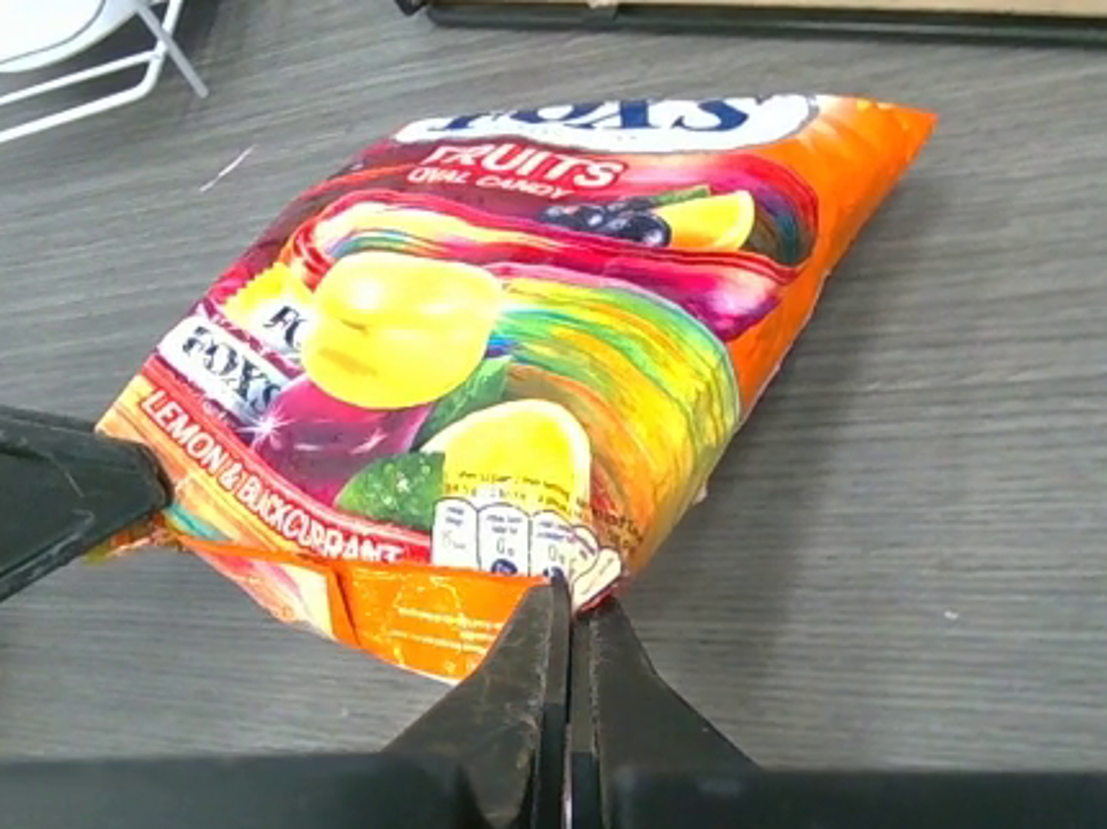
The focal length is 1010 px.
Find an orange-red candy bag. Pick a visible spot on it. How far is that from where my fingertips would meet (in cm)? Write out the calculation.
Where the fingertips would meet: pixel (574, 625), depth ~ 14.9 cm
Orange-red candy bag: pixel (472, 377), depth ~ 15.5 cm
Ahead = object depth - fingertip depth = 15.5 - 14.9 = 0.6 cm
Right of the fingertips ~ -1.6 cm
Down from the fingertips ~ -3.7 cm
Distance = sqrt(ahead**2 + right**2 + down**2) = sqrt(0.6**2 + (-1.6)**2 + (-3.7)**2) = 4.1 cm
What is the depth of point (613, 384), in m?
0.148
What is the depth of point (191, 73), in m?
0.337
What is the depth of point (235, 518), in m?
0.171
